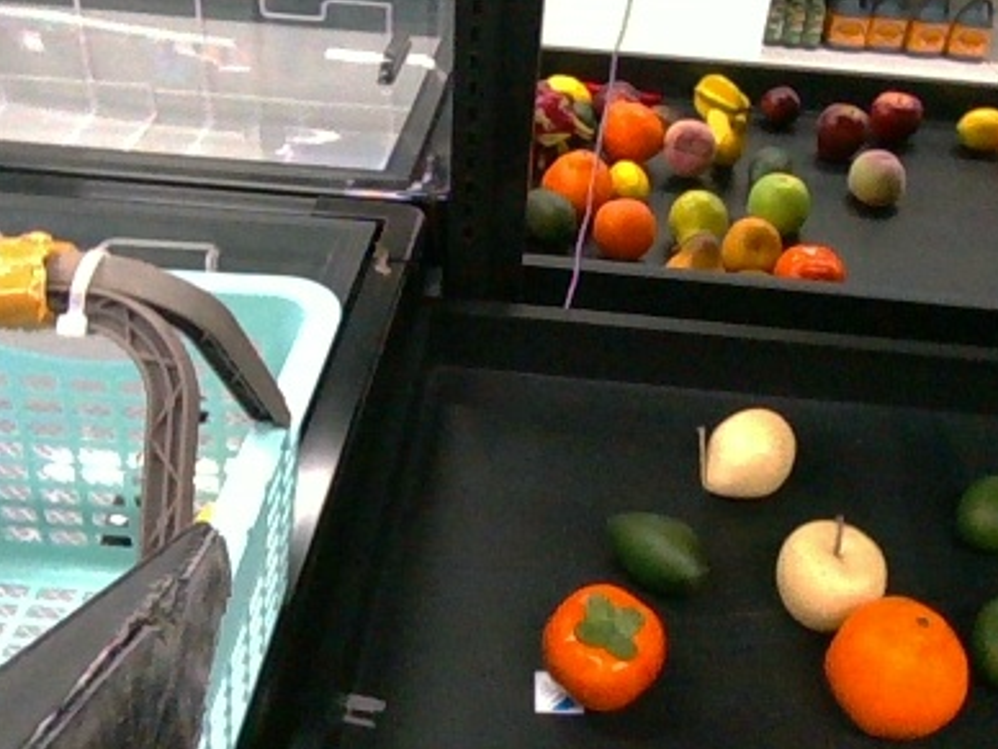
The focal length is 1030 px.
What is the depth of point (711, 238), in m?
1.250
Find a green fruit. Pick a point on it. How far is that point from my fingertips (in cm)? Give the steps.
Where the fingertips would meet: at (634, 568), depth ≈ 10.2 cm
Green fruit: at (657, 546), depth ≈ 81.5 cm
Forward = object depth - fingertip depth = 81.5 - 10.2 = 71.3 cm
Right of the fingertips ≈ 8.1 cm
Down from the fingertips ≈ 13.3 cm
Total distance = √(forward² + right² + down²) = √(71.3² + 8.1² + 13.3²) = 73.0 cm
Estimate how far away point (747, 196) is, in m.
1.475
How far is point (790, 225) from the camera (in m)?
1.349
